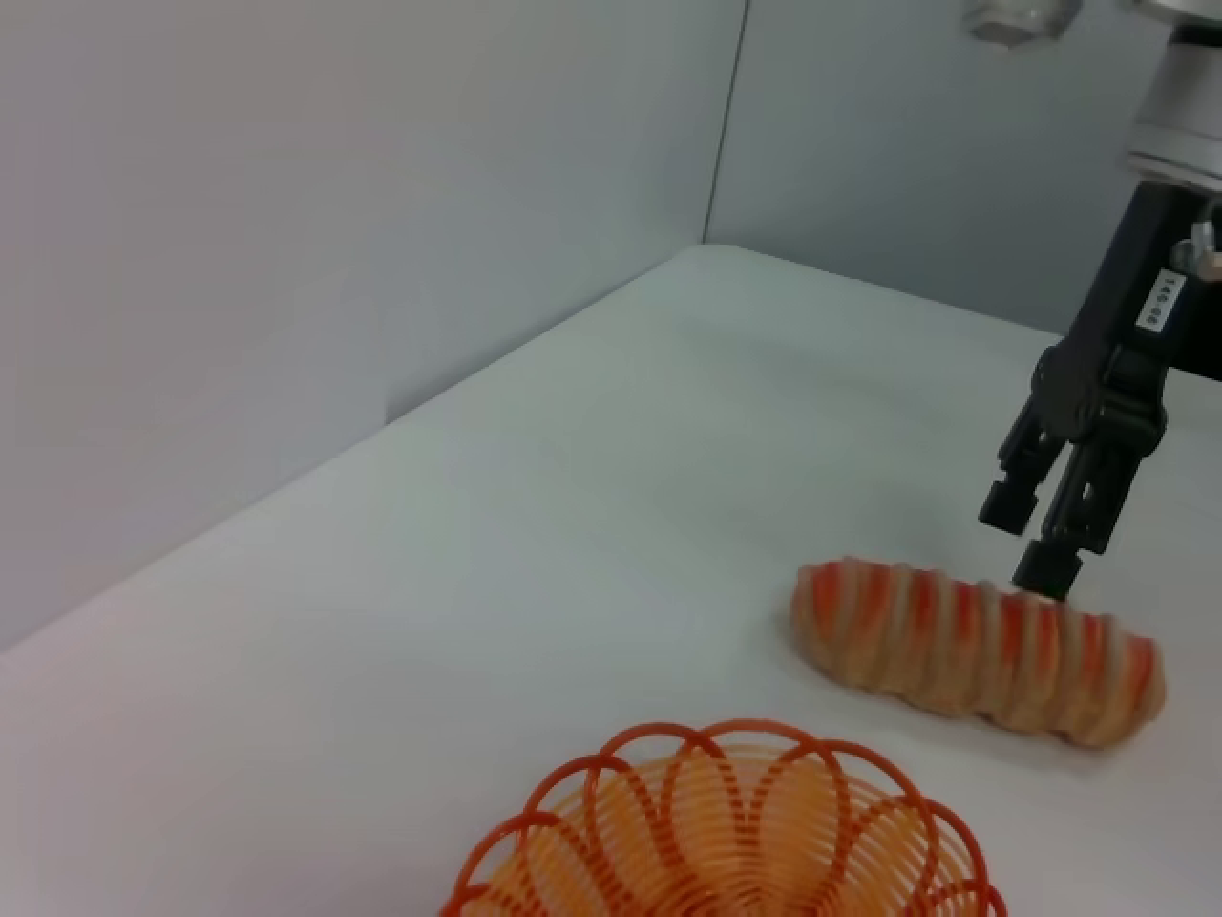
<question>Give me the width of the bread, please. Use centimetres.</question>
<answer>approximately 5.2 cm</answer>
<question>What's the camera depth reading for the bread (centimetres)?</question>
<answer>approximately 42.9 cm</answer>
